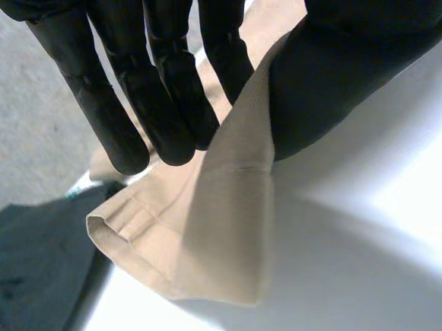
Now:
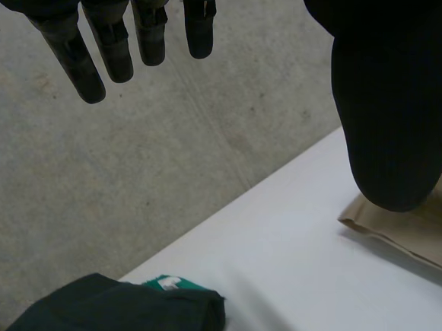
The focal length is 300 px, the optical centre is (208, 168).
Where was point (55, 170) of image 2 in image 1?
out of view
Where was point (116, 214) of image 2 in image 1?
[23, 148]
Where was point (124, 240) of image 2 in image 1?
[42, 172]
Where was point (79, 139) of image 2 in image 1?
out of view
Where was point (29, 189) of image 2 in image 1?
out of view
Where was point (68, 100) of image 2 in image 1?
out of view
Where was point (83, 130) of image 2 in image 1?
out of view
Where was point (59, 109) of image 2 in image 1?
out of view
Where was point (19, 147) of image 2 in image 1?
out of view
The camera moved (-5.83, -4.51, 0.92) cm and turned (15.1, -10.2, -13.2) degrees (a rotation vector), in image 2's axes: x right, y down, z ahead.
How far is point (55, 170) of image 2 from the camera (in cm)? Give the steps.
Same point in image 1: out of view, so can't triangulate
Estimated depth ≈ 57.5 cm
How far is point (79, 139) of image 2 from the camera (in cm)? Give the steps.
Same point in image 1: out of view, so can't triangulate
Estimated depth ≈ 58.3 cm
